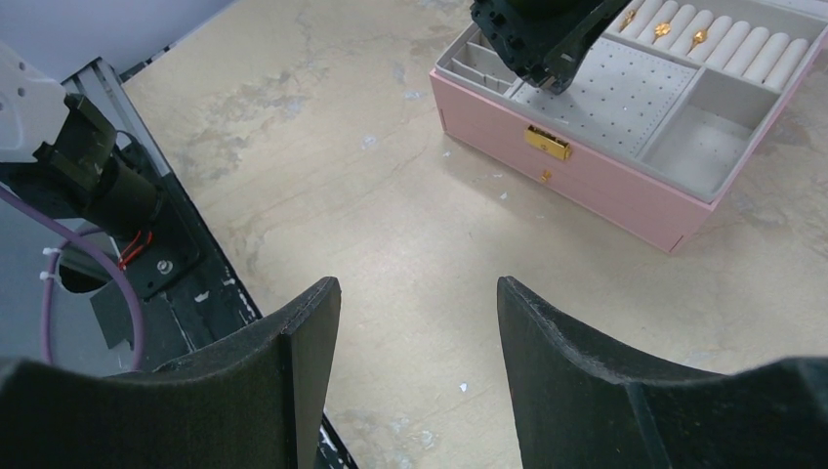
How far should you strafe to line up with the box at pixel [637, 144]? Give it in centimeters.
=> right by 14.7
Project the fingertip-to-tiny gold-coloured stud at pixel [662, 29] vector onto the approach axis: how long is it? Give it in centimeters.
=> 25.1
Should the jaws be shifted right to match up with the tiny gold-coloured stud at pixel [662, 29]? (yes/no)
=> yes
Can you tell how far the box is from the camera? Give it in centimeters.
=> 28.5
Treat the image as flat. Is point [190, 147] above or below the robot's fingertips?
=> above
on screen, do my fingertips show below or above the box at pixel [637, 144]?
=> below
